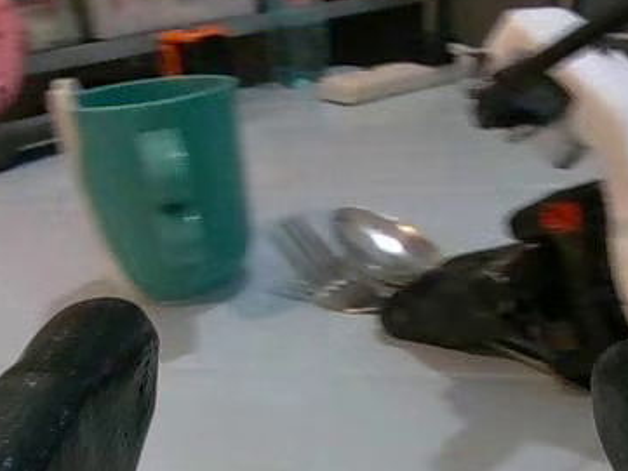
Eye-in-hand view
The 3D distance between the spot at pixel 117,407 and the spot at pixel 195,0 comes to 33.8 in.
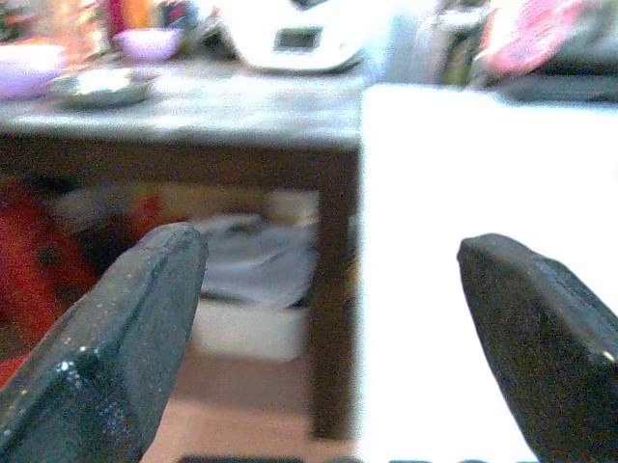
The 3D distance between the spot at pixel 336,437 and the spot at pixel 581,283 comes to 36.0 in.
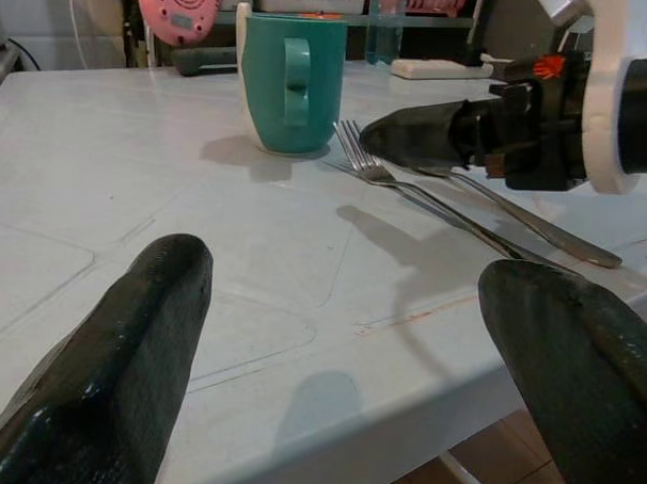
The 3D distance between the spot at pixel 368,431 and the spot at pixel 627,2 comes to 7.2 in.
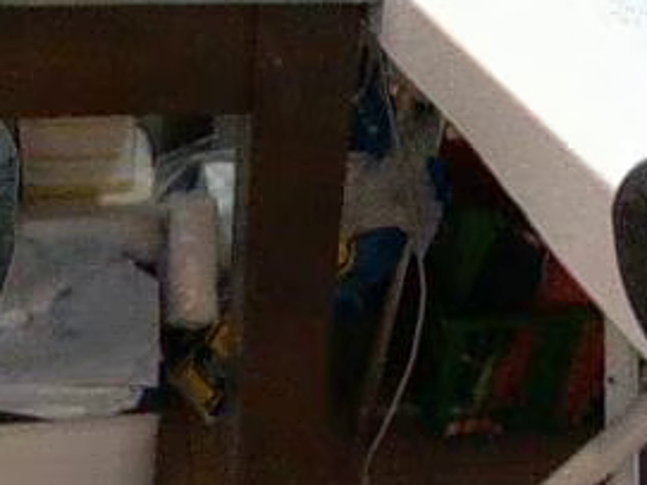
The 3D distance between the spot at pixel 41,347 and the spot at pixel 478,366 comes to 18.5 in.
